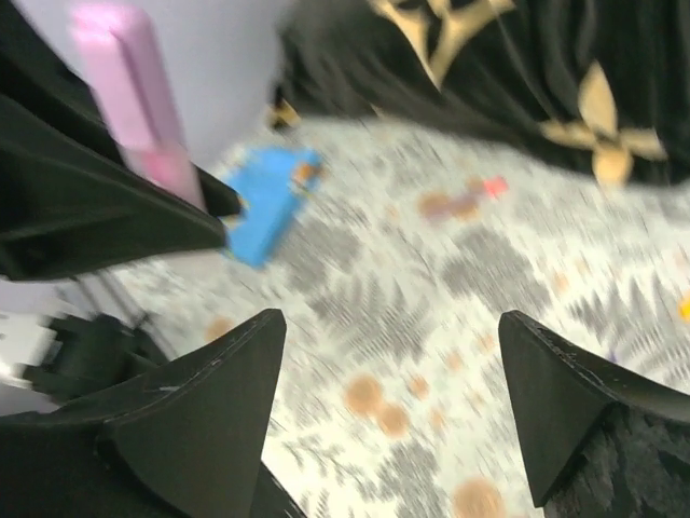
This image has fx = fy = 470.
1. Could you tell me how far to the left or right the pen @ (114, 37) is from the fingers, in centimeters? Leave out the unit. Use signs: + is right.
-8.2
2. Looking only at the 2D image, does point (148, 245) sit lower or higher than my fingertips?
higher
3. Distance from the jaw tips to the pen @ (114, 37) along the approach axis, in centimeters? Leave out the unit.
5.8
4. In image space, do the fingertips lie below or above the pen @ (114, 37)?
below
